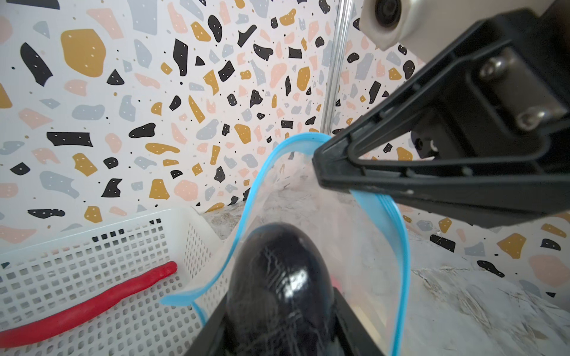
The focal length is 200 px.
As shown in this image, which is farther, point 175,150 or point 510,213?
point 175,150

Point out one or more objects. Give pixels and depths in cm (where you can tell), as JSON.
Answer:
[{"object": "zip-top bag", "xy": [348, 246]}, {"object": "zipper", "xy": [246, 208]}, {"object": "dark eggplant", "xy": [278, 277], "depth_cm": 6.5}]

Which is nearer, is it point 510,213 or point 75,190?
point 510,213

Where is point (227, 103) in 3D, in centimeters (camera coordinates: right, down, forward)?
(-13.4, -19.7, 50.3)

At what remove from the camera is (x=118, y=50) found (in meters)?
0.349

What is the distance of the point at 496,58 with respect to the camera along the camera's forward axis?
0.070 metres

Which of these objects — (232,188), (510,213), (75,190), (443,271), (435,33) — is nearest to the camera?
(510,213)

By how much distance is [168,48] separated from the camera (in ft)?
1.286

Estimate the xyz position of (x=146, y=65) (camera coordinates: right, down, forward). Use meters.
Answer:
(-0.255, -0.216, 0.379)

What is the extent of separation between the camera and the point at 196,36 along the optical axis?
41.4 centimetres

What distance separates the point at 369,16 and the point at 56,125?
1.563ft

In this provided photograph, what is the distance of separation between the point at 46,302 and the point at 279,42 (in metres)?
0.656

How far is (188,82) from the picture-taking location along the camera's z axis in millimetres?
433

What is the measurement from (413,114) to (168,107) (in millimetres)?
468

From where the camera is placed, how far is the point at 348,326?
0.069 metres

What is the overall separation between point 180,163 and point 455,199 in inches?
20.28

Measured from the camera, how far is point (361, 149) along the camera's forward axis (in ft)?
0.286

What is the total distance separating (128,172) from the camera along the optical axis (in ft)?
1.382
